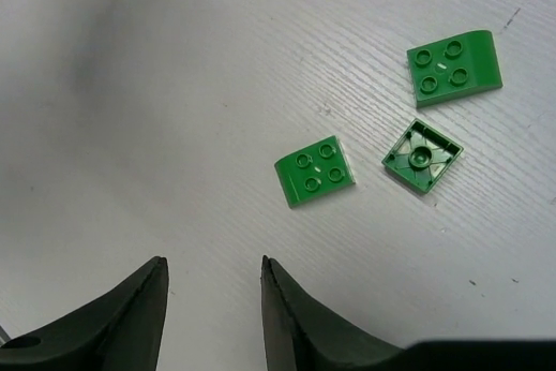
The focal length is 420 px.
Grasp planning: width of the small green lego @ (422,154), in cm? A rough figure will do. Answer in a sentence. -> The width across the small green lego @ (422,154) works out to 3 centimeters.
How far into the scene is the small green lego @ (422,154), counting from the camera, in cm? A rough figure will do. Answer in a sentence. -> The z-distance from the camera to the small green lego @ (422,154) is 25 centimeters.
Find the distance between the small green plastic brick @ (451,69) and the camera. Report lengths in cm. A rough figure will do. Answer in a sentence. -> Seen from the camera, the small green plastic brick @ (451,69) lies at a depth of 24 centimeters.
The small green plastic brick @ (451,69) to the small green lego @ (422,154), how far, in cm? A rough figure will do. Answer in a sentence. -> The small green plastic brick @ (451,69) and the small green lego @ (422,154) sit about 5 centimeters from each other.
